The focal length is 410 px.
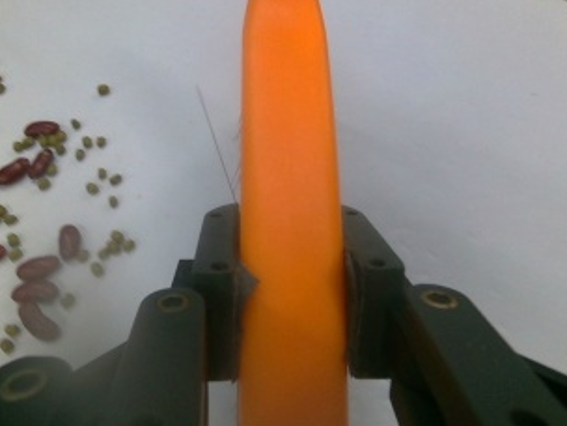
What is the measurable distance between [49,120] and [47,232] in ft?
0.20

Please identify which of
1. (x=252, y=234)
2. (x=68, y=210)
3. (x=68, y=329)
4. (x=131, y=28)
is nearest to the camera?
(x=252, y=234)

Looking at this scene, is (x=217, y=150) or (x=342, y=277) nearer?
(x=342, y=277)

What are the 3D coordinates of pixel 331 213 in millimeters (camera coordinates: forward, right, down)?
(82, 9, 0)

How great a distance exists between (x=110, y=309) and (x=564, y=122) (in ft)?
0.75

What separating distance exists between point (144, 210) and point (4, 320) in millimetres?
67

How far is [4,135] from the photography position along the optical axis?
7.04 inches

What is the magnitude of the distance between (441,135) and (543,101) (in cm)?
6.2

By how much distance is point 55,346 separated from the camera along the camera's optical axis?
141mm

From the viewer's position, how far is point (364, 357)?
7.8cm

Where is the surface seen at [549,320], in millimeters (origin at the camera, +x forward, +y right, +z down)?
(167, 102, 42)

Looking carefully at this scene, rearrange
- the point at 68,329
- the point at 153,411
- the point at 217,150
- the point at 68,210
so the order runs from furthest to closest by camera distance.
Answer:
the point at 217,150
the point at 68,210
the point at 68,329
the point at 153,411

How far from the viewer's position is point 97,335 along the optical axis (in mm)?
145

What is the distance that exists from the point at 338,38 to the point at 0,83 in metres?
0.18

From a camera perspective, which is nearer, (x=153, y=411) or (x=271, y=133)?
(x=153, y=411)

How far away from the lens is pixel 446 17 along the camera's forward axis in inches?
9.53

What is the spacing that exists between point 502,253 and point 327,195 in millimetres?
127

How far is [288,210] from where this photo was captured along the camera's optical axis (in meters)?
0.08

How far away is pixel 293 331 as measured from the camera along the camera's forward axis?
77 millimetres

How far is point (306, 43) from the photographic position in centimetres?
9.1

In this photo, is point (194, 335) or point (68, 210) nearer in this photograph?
point (194, 335)

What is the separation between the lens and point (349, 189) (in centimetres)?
18.4

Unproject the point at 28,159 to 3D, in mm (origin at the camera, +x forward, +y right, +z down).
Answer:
(175, -117, -24)
